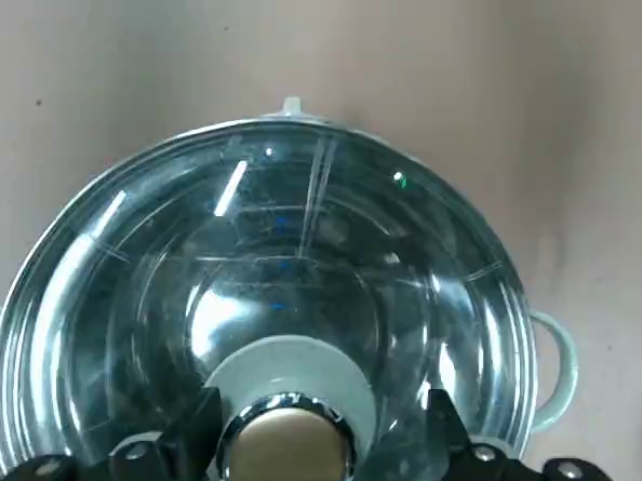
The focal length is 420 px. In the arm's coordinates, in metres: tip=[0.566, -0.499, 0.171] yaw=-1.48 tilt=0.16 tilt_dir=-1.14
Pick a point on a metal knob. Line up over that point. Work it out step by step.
Metal knob: at (288, 454)
Going straight down, the gripper lands at: (325, 401)
Error right in the image: about -0.014 m
Error up in the image: about -0.008 m
Image right, in the arm's axes = (cos(yaw), sin(yaw)) = (cos(-1.48), sin(-1.48)) = (0.091, -0.996)
Image up, in the arm's axes = (-sin(yaw), cos(yaw)) = (0.996, 0.091)
Move = error right * image right + error up * image up = -0.014 * (0.091, -0.996) + (-0.008) * (0.996, 0.091) = (-0.009, 0.013) m
New position = tip + move = (0.566, -0.499) + (-0.009, 0.013) = (0.557, -0.486) m
Length of the move = sqrt((-0.009)^2 + 0.013^2) = 0.016 m
Lined up to begin with (within 0.02 m)? 0.016 < 0.02, so yes
